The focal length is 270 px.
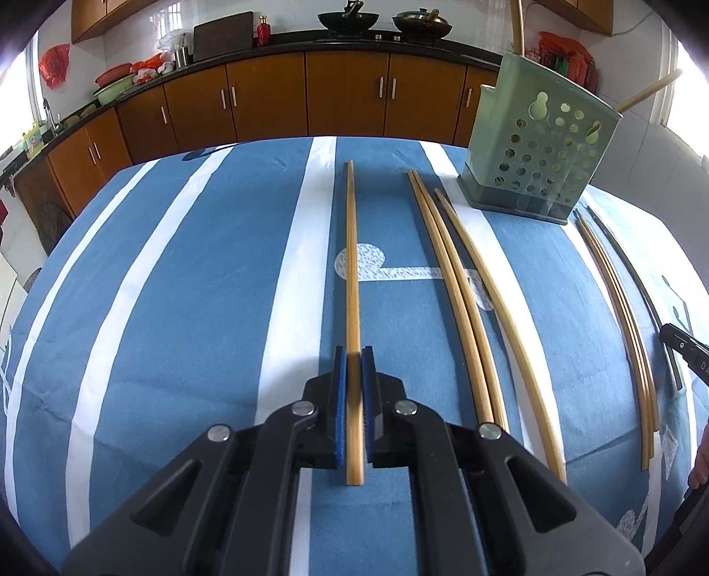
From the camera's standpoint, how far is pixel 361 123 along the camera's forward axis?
3.865 ft

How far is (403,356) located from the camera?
0.443 ft

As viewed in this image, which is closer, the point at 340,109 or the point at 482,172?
the point at 482,172

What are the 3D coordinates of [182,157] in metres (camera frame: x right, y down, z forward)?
(-0.236, -0.181, 0.289)

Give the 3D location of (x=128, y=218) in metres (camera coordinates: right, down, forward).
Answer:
(-0.237, -0.075, 0.207)

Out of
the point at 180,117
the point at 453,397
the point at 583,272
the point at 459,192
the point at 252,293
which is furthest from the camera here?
the point at 180,117

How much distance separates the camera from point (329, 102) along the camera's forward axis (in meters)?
1.079

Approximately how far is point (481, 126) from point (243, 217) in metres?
0.218

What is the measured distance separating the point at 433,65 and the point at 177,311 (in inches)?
54.85

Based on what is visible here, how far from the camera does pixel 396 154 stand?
0.280 m

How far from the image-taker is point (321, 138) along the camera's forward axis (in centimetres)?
30.2

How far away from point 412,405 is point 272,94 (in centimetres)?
140.8

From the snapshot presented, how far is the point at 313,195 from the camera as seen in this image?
0.221 meters

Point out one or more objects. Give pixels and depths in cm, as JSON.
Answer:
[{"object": "green perforated utensil holder", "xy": [538, 146], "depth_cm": 16.5}, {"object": "bamboo chopstick", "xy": [352, 265], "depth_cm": 16.7}, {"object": "blue striped tablecloth", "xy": [177, 288], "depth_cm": 15.5}]

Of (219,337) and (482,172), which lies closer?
(219,337)

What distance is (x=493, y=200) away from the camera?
0.217m

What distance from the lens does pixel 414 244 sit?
0.615ft

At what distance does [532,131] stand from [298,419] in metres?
0.242
